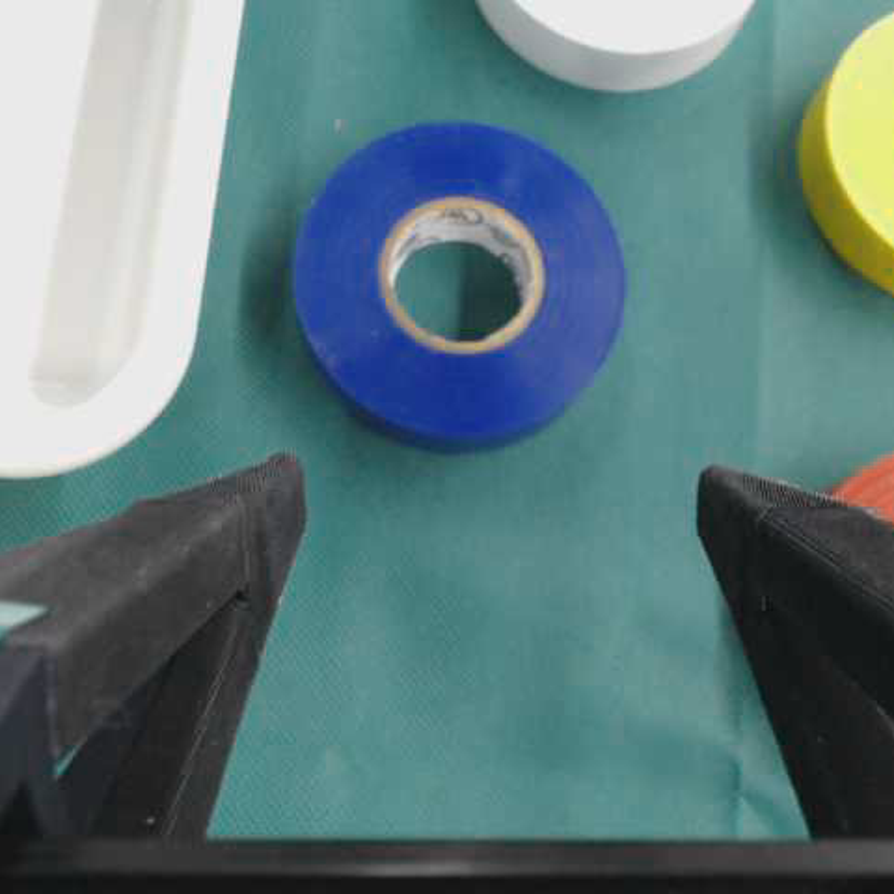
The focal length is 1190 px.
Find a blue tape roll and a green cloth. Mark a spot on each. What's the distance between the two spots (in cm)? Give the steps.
Blue tape roll: at (427, 185), depth ≈ 26.9 cm
Green cloth: at (501, 656), depth ≈ 26.5 cm
Gap across the image ≈ 10.7 cm
Depth gap = 26.9 - 26.5 = 0.4 cm
Distance = √(gap across the image² + depth gap²) = √(10.7² + 0.4²) = 10.7 cm
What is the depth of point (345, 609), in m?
0.263
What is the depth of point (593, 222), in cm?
27.2
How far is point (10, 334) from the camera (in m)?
0.265
